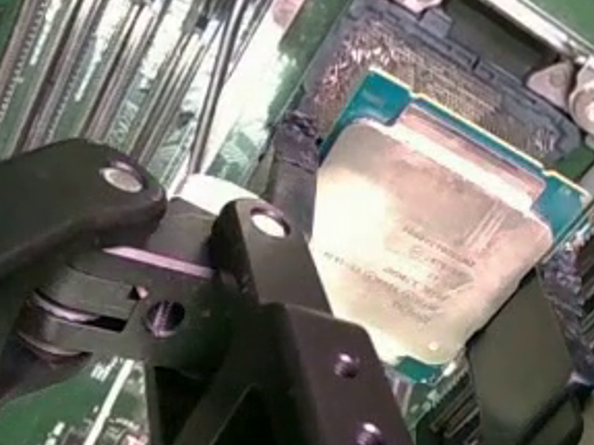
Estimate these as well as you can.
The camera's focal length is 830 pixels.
Of the two, the point at <38, 404> and the point at <524, 69>, the one nearest the camera is the point at <524, 69>.
Between the point at <371, 133> and the point at <234, 259>, the one that lies farther from the camera is the point at <371, 133>.
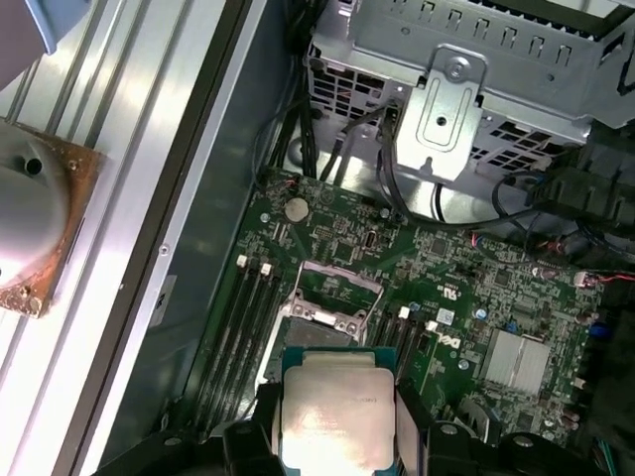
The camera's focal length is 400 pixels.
Of the two, the point at <169, 123> and the point at <386, 428>, the one nearest the camera is the point at <386, 428>.
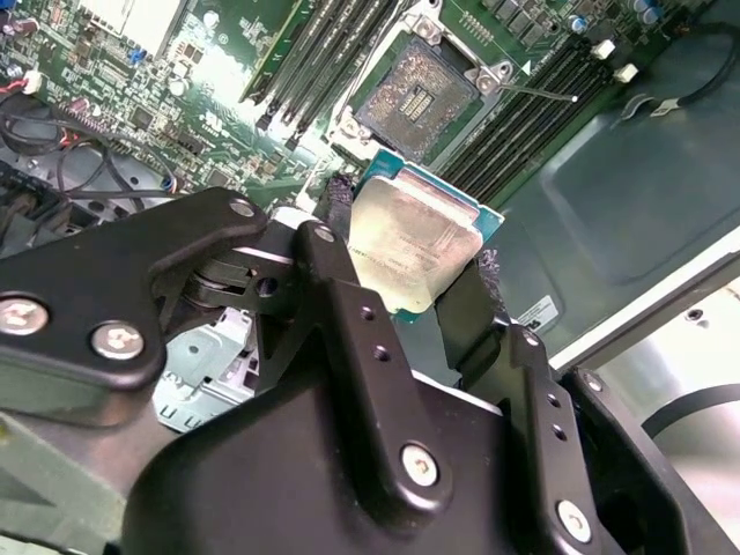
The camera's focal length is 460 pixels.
Of the two, the point at <163, 88> and the point at <690, 47>, the one nearest the camera is the point at <690, 47>.
